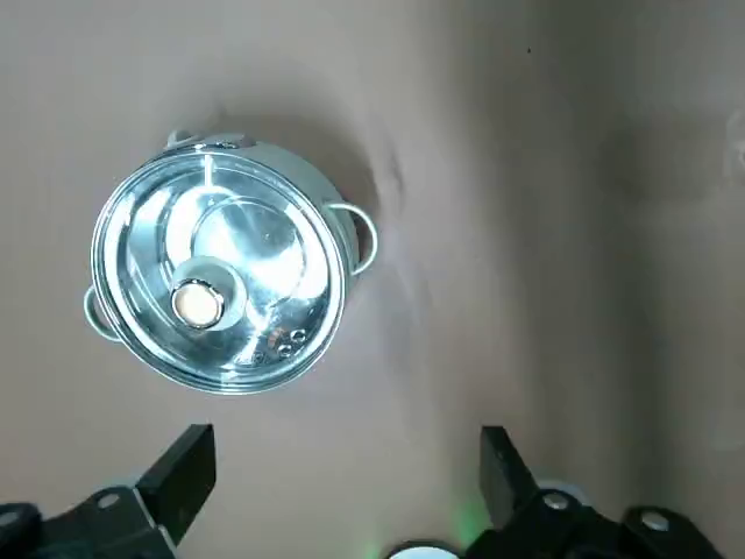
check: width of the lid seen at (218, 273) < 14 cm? nope
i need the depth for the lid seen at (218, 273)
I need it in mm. 401 mm
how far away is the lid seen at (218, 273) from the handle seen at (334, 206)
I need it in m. 0.130 m
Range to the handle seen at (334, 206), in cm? 45.2 cm
